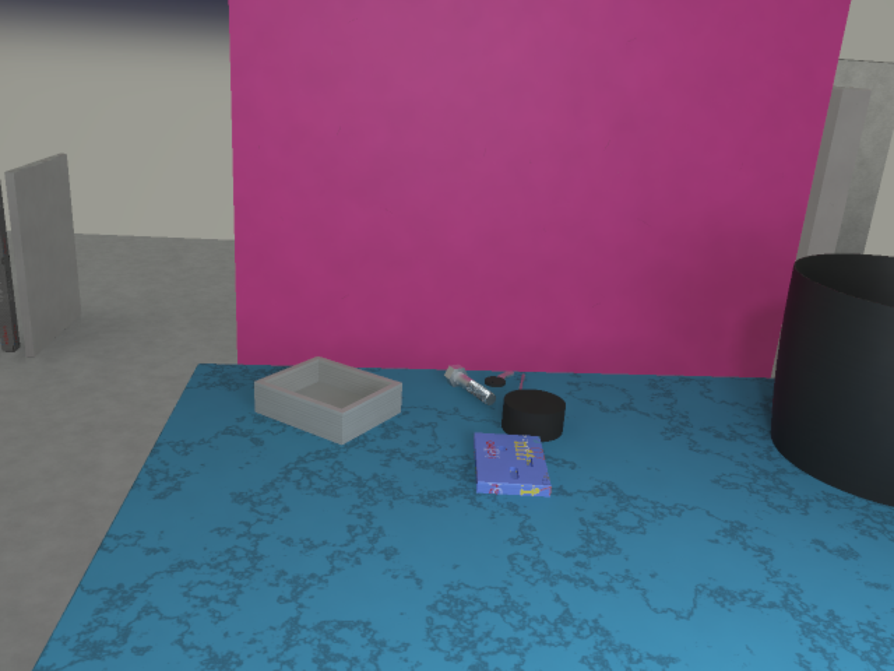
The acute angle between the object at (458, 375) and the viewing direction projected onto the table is 32 degrees.
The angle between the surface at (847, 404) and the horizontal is 86 degrees.
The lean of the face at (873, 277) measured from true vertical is 1 degree.
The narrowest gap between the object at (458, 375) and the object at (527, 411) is 2 cm.
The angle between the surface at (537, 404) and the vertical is 90 degrees.
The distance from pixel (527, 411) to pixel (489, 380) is 12 cm.
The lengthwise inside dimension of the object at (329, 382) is 9 cm.
